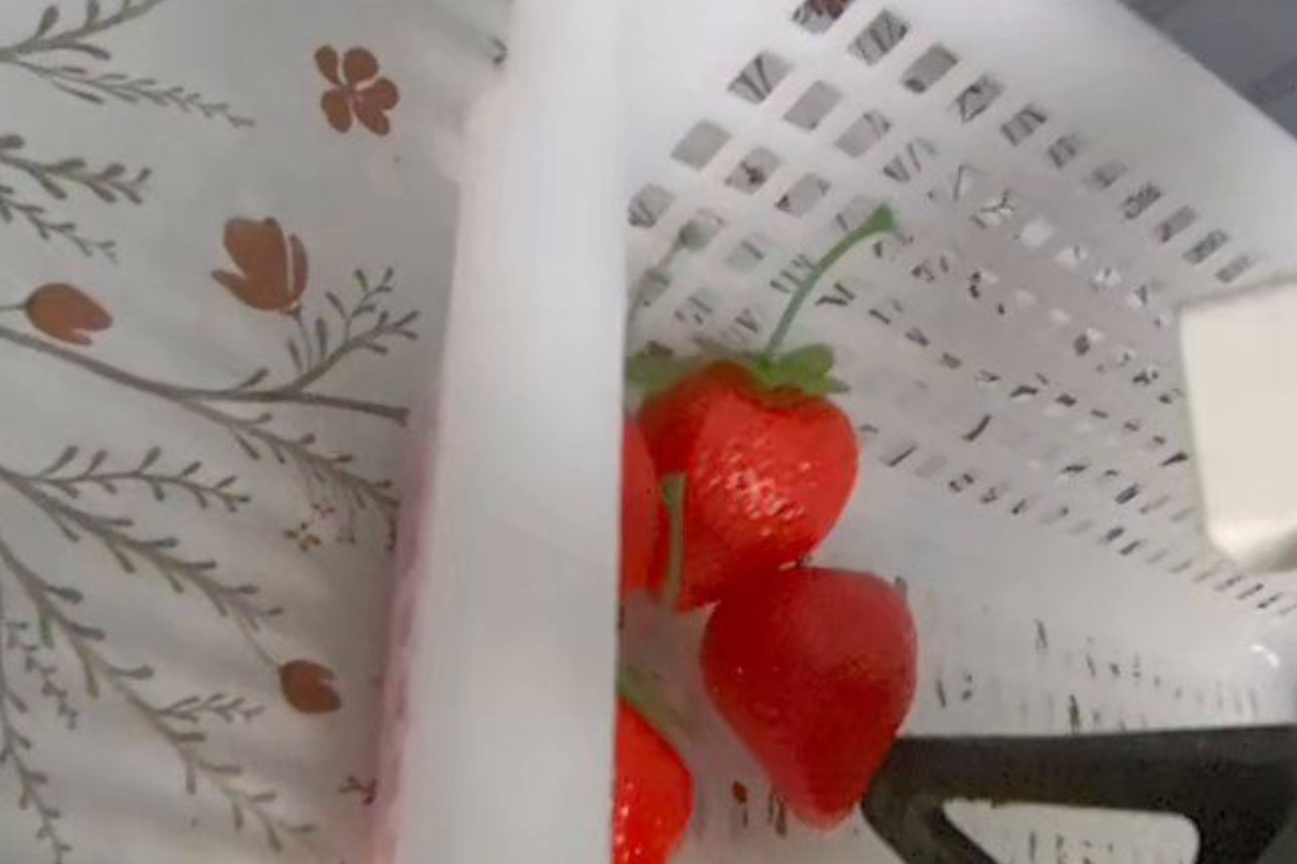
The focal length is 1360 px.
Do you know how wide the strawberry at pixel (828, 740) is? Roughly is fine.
About 4 cm
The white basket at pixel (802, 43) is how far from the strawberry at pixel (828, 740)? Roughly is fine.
About 11 cm
